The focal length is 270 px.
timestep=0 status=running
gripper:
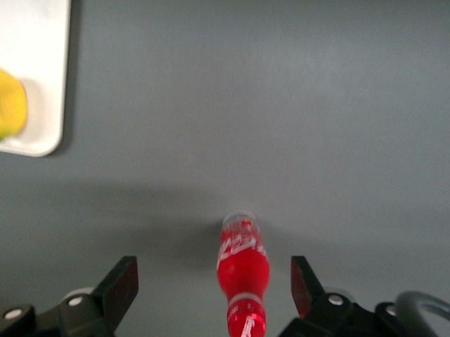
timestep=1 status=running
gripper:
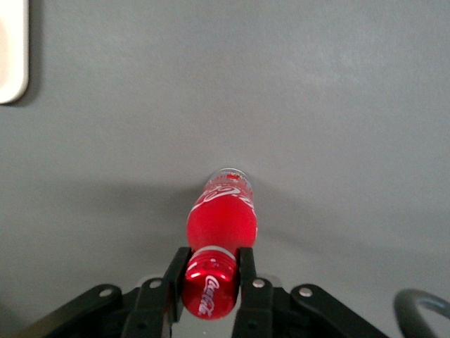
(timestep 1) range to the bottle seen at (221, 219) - 6.8 inches.
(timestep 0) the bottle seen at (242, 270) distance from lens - 9.0 inches.
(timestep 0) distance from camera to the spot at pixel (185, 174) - 14.0 inches.
